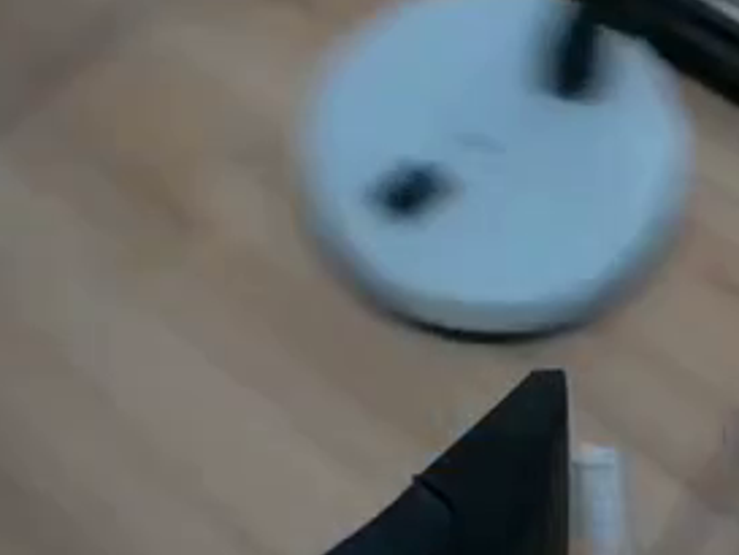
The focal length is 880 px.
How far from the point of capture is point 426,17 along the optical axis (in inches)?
12.07

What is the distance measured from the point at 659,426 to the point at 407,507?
21.6 cm

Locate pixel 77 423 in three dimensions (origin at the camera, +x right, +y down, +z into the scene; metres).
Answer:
(-0.088, 0.045, 0.298)

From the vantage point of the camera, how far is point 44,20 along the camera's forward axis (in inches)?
14.44

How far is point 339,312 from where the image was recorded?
300 mm

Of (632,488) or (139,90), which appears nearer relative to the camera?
(632,488)

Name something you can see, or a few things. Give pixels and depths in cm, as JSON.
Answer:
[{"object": "stray battery", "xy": [605, 523], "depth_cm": 25.7}]

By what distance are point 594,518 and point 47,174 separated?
0.222m

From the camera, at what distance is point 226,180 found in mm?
327

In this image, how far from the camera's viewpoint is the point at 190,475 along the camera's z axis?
0.937ft

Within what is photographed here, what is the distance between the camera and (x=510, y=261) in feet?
0.872

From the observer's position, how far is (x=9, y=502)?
11.46 inches

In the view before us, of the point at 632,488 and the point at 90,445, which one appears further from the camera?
the point at 90,445

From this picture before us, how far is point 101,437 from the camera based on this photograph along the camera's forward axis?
29.5 centimetres

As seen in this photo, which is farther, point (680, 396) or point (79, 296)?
point (79, 296)

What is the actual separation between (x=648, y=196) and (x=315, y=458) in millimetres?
132

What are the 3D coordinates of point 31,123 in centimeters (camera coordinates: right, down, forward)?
(-11.9, -5.6, 34.7)
